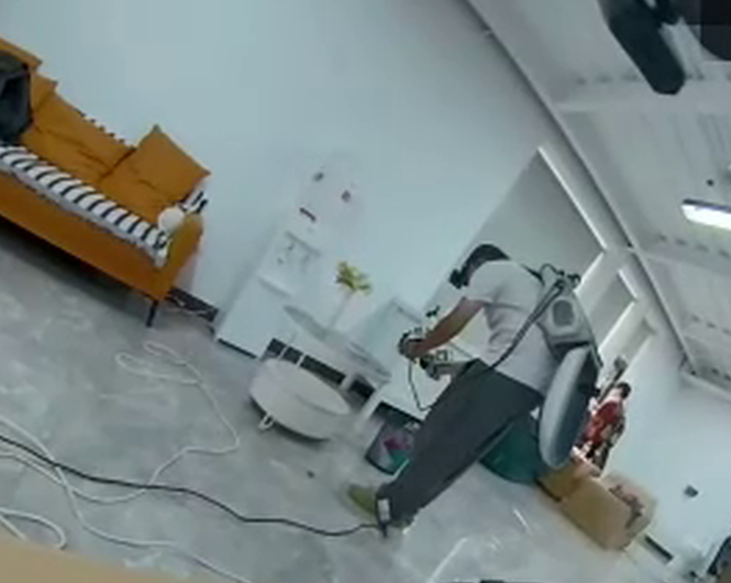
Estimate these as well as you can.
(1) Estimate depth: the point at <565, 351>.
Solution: 133.5 centimeters, roughly.
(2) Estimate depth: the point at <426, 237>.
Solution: 314.4 centimeters, roughly.
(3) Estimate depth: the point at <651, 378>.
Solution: 481.9 centimeters, roughly.
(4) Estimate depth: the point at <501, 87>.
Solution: 305.2 centimeters, roughly.
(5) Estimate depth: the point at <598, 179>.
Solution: 337.4 centimeters, roughly.
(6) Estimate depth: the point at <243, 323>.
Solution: 248.7 centimeters, roughly.
